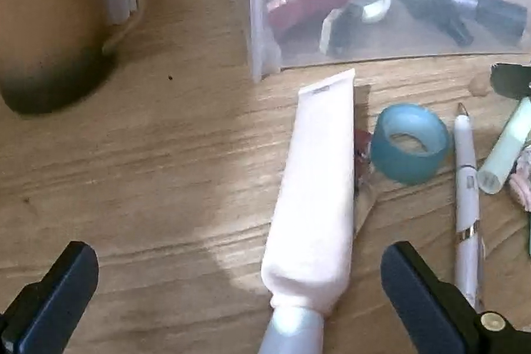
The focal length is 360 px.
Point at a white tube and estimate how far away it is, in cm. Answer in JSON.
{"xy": [306, 257], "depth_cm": 12.3}
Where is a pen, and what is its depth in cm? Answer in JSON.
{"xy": [467, 187], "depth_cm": 14.4}
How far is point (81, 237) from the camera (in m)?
0.151
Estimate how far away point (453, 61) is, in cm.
22.5
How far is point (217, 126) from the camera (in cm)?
19.3
